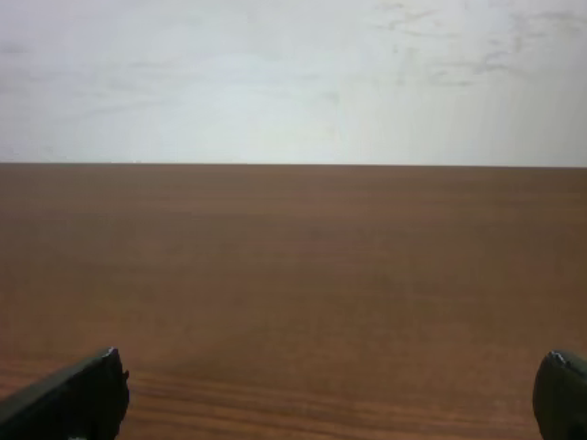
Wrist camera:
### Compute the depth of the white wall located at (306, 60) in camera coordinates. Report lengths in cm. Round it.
58 cm

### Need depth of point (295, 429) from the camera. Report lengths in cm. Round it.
28 cm

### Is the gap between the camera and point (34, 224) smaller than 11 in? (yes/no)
no

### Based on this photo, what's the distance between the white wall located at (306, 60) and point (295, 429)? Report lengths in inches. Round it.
18 in

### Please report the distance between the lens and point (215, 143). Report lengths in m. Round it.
0.66 m

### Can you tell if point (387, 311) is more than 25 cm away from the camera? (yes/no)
yes

